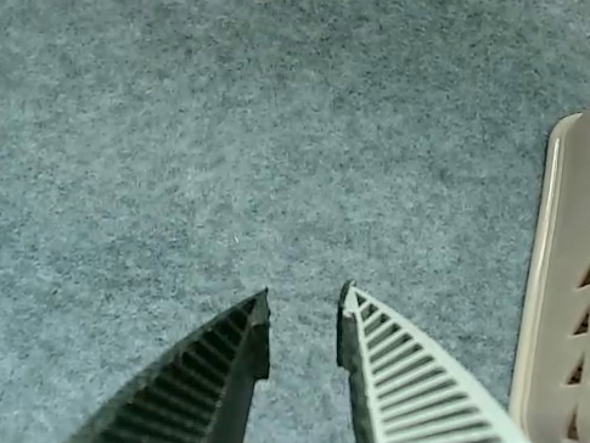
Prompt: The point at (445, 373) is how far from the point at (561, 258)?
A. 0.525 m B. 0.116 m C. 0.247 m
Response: B

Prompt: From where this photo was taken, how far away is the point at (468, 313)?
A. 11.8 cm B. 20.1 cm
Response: B

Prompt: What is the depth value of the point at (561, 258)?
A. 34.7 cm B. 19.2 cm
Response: B

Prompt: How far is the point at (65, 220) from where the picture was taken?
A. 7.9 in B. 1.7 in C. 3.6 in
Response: A

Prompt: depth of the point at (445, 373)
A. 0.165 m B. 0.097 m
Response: B

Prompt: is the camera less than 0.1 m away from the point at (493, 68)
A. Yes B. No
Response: B

